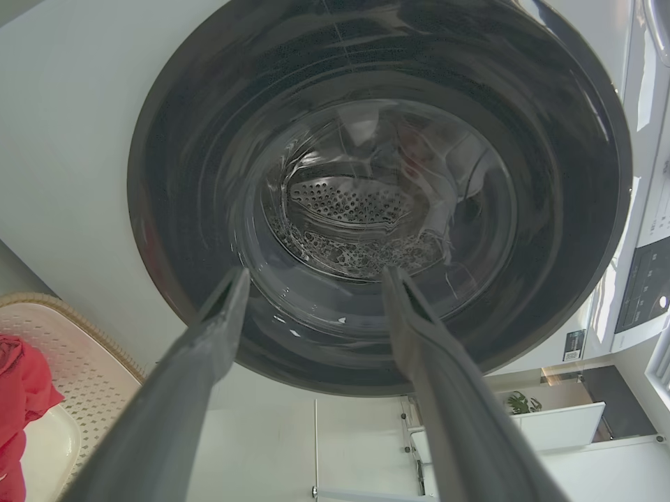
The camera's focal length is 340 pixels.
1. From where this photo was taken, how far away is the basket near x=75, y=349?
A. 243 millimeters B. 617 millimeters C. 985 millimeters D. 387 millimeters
D
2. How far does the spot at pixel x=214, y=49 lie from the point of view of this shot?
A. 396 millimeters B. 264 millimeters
B
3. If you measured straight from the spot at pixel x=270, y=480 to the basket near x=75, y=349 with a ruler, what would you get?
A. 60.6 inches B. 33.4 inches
B
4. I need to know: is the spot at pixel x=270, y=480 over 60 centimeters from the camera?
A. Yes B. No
A
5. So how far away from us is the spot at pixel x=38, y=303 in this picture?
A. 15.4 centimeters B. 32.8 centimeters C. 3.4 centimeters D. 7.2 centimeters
B
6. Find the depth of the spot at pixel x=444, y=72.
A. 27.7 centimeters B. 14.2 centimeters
A
